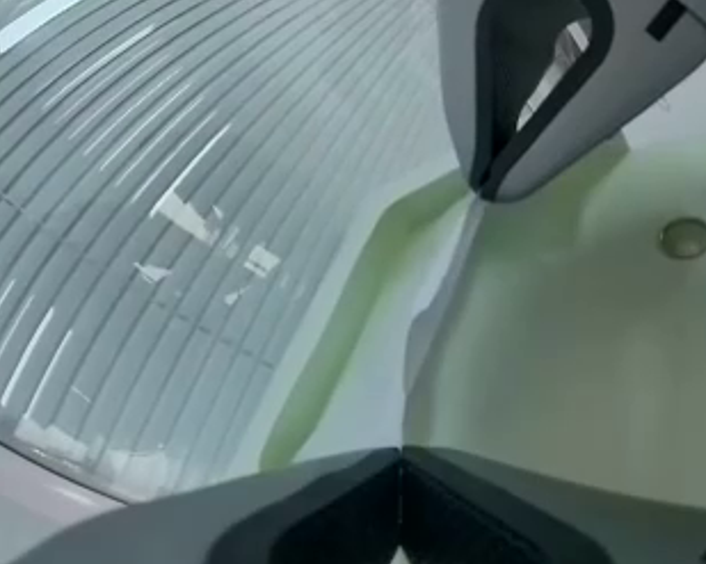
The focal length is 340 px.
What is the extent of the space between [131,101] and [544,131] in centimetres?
32.3

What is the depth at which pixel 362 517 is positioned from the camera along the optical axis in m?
0.080

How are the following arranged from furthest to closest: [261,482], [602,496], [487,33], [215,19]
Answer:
[215,19]
[487,33]
[261,482]
[602,496]

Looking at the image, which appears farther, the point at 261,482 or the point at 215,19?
the point at 215,19

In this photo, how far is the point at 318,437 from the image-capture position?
23.1 centimetres

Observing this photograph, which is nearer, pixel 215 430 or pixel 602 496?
pixel 602 496

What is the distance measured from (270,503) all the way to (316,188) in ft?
1.067

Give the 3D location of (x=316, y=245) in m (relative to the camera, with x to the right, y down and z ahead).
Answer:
(-0.037, -0.036, 0.342)

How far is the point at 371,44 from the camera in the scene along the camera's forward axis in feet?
1.487

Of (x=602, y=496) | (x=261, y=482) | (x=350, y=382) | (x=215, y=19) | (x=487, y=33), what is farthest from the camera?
(x=215, y=19)

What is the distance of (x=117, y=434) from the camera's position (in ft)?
0.697

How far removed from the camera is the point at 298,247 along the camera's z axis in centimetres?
33.1

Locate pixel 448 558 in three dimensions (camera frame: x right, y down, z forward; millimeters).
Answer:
(23, 72, 73)

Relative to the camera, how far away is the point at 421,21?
557mm

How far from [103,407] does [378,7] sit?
0.642 metres

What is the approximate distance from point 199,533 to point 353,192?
14.24 inches

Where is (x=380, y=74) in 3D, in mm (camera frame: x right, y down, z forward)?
(34, -301, 450)

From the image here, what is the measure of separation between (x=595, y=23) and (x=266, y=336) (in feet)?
0.973

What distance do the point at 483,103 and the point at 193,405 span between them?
273mm

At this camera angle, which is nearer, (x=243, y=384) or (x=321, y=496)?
(x=321, y=496)

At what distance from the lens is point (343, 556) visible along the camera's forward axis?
72 mm

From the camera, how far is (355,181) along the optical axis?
38.7 cm

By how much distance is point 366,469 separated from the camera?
0.294 ft
